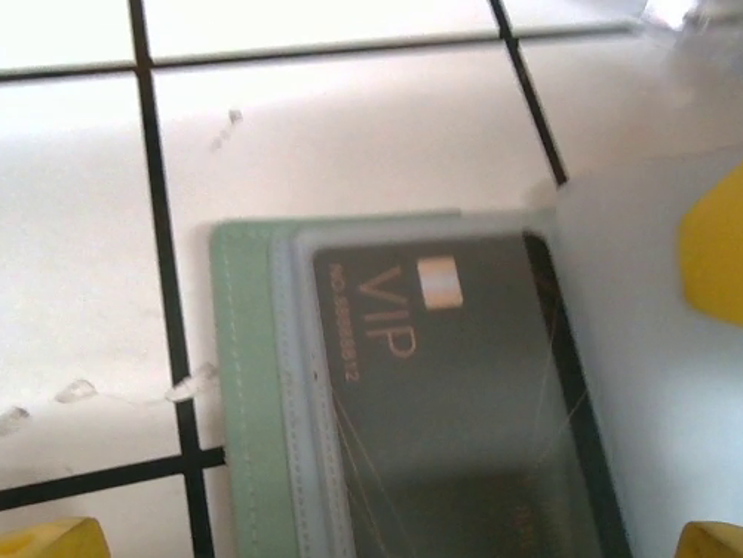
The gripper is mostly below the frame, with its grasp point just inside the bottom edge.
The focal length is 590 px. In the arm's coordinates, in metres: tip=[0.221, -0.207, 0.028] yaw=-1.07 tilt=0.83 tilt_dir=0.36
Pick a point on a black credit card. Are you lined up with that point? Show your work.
Black credit card: pixel (475, 450)
Spot straight below the gripper: (378, 550)
Gap right in the picture ≈ 0.019 m
Gap up in the picture ≈ 0.018 m
Picture right, in the arm's axes = (cos(yaw), sin(yaw)) = (cos(-1.07), sin(-1.07)) = (0.480, -0.877)
Picture up, in the arm's axes = (-sin(yaw), cos(yaw)) = (0.877, 0.480)
Move = gap right * picture right + gap up * picture up = 0.019 * (0.480, -0.877) + 0.018 * (0.877, 0.480) = (0.025, -0.008) m
Goal = tip + move = (0.221, -0.207) + (0.025, -0.008) = (0.246, -0.215) m
Distance to move = sqrt(0.025^2 + (-0.008)^2) = 0.026 m
Lined up (within 0.02 m)? 0.026 >= 0.02, so no
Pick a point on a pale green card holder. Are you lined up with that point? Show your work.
Pale green card holder: pixel (255, 466)
Spot straight below the gripper: (378, 550)
Gap right in the picture ≈ -0.024 m
Gap up in the picture ≈ 0.015 m
Picture right, in the arm's axes = (cos(yaw), sin(yaw)) = (cos(-1.07), sin(-1.07)) = (0.480, -0.877)
Picture up, in the arm's axes = (-sin(yaw), cos(yaw)) = (0.877, 0.480)
Move = gap right * picture right + gap up * picture up = -0.024 * (0.480, -0.877) + 0.015 * (0.877, 0.480) = (0.002, 0.028) m
Goal = tip + move = (0.221, -0.207) + (0.002, 0.028) = (0.223, -0.179) m
Distance to move = sqrt(0.002^2 + 0.028^2) = 0.028 m
Lined up (within 0.02 m)? 0.028 >= 0.02, so no
